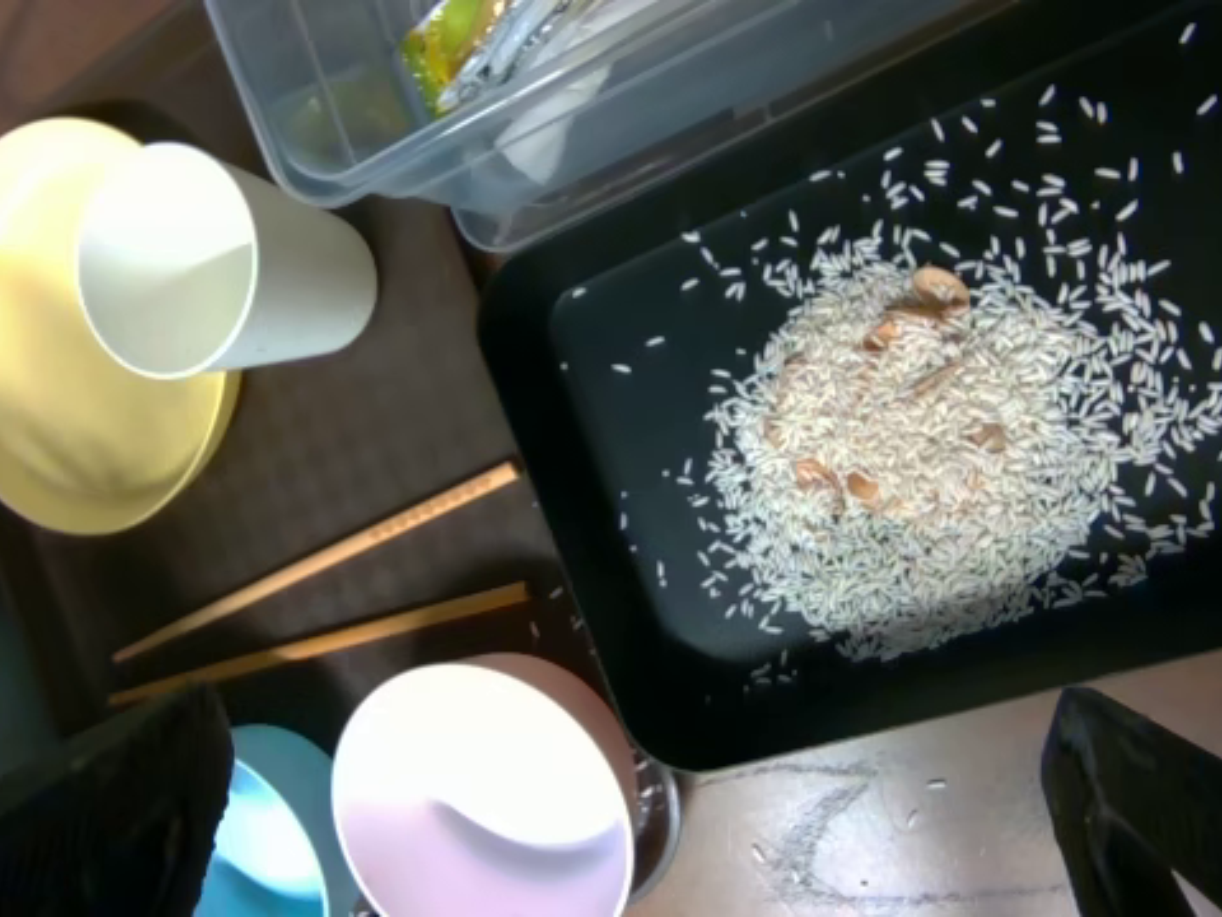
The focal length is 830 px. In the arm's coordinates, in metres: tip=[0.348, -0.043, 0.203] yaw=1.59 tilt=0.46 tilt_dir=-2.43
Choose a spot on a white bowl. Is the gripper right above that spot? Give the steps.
White bowl: at (484, 760)
Where the gripper would land: (807, 508)
Gap right in the image ~ -0.127 m
Gap up in the image ~ -0.112 m
Image right, in the arm's axes = (cos(yaw), sin(yaw)) = (cos(1.59), sin(1.59)) = (-0.019, 1.000)
Image up, in the arm's axes = (-sin(yaw), cos(yaw)) = (-1.000, -0.019)
Move = gap right * image right + gap up * image up = -0.127 * (-0.019, 1.000) + (-0.112) * (-1.000, -0.019) = (0.114, -0.125) m
New position = tip + move = (0.348, -0.043) + (0.114, -0.125) = (0.462, -0.168) m
Distance to move = sqrt(0.114**2 + (-0.125)**2) = 0.169 m
Lined up (within 0.02 m)? 0.169 >= 0.02, so no
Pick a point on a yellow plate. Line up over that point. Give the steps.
Yellow plate: at (87, 441)
Where the gripper would land: (807, 508)
Gap right in the image ~ -0.336 m
Gap up in the image ~ 0.014 m
Image right, in the arm's axes = (cos(yaw), sin(yaw)) = (cos(1.59), sin(1.59)) = (-0.019, 1.000)
Image up, in the arm's axes = (-sin(yaw), cos(yaw)) = (-1.000, -0.019)
Move = gap right * image right + gap up * image up = -0.336 * (-0.019, 1.000) + 0.014 * (-1.000, -0.019) = (-0.008, -0.336) m
New position = tip + move = (0.348, -0.043) + (-0.008, -0.336) = (0.340, -0.379) m
Distance to move = sqrt((-0.008)**2 + (-0.336)**2) = 0.336 m
Lined up already (within 0.02 m)? 0.336 >= 0.02, so no
